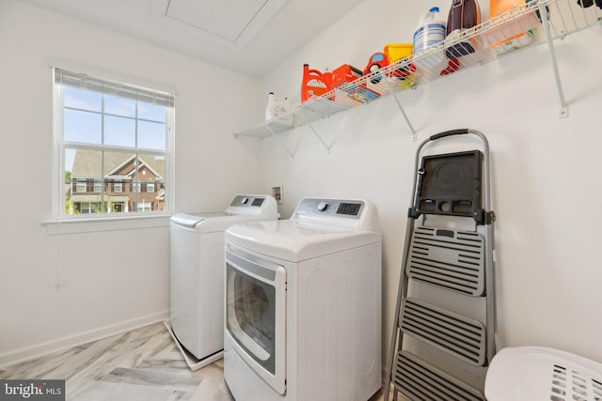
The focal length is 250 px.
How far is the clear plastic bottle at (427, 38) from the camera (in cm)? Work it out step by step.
Endpoints: (431, 7), (431, 70)
Physical size ≈ 29.0 cm
Size in pixels = 70 − 7 = 63 px
Depth = focal length × physical size / size in pixels = 250 × 29.0 / 63 = 115.1 cm
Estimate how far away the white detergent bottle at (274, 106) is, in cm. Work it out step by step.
Endpoints: (272, 92), (267, 120)
Physical size ≈ 25.7 cm
Size in pixels = √((272 − 267)² + (120 − 92)²) = 28 px
Depth = focal length × physical size / size in pixels = 250 × 25.7 / 28 = 229.5 cm
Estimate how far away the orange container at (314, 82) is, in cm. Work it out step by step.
Endpoints: (304, 63), (304, 102)
Physical size ≈ 27.4 cm
Size in pixels = 102 − 63 = 39 px
Depth = focal length × physical size / size in pixels = 250 × 27.4 / 39 = 175.6 cm
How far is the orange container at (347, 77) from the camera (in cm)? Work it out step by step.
Endpoints: (332, 85), (362, 71)
Physical size ≈ 20.9 cm
Size in pixels = √((362 − 332)² + (85 − 71)²) = 33 px
Depth = focal length × physical size / size in pixels = 250 × 20.9 / 33 = 158.3 cm
